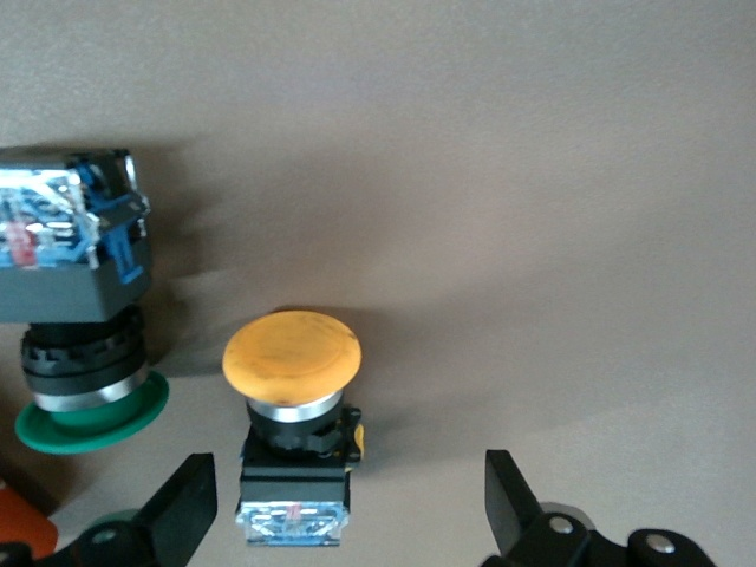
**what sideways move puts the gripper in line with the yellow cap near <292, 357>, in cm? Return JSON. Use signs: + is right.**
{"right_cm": -1.4}

